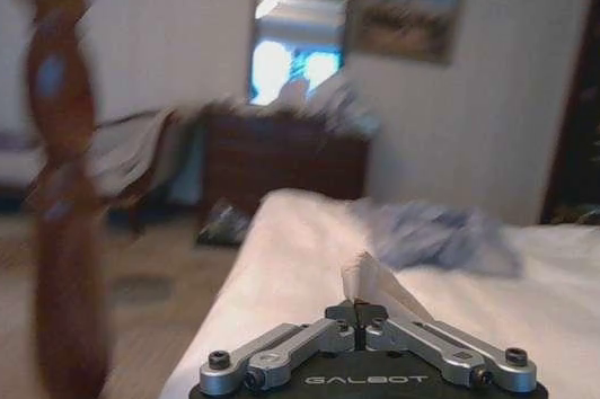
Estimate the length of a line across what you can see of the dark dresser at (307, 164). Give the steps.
Physical size ≈ 112.8 cm
Opposite edges: (204, 163), (367, 165)
Size in pixels = √((367 - 204)² + (165 - 163)²) = 163 px
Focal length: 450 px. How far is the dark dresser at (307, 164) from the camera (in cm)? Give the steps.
Distance from the camera = focal length · physical size / size in pixels = 450 · 112.8 / 163 = 311.4 cm
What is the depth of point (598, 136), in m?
3.38
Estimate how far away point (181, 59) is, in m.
3.36
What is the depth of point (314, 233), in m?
1.26
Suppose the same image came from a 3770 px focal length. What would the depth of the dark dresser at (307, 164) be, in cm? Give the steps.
Distance from the camera = focal length · physical size / size in pixels = 3770 · 112.8 / 163 = 2608.9 cm
